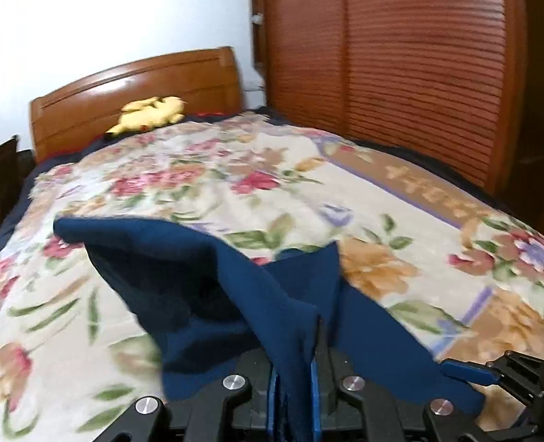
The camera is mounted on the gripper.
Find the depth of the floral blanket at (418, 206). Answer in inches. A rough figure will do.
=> 21
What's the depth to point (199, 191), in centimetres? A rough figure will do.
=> 73
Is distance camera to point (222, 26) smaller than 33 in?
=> no
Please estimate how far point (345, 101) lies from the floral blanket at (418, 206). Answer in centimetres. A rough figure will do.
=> 69
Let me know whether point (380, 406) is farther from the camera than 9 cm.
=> no
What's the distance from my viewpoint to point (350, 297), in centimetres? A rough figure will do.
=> 32
